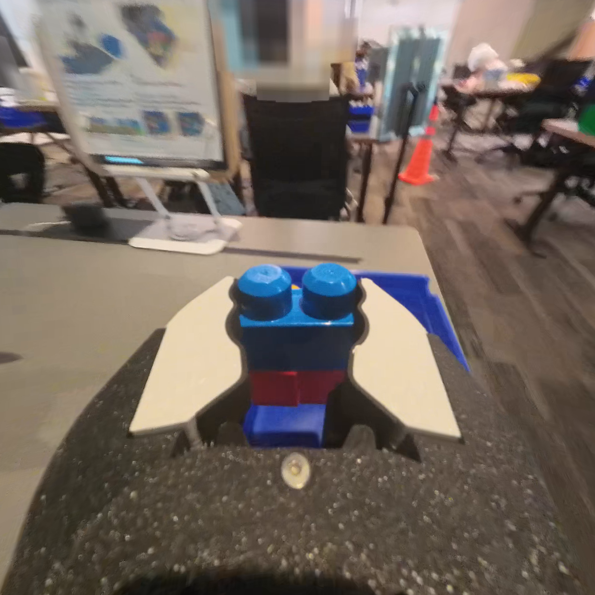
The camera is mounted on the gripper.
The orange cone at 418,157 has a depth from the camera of 108.7 inches.
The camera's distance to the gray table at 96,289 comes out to 18.4 inches.
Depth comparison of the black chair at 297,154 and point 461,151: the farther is point 461,151.
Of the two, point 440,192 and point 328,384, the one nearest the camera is point 328,384.
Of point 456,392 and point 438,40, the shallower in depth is point 456,392.
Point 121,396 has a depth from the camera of 2.6 inches.
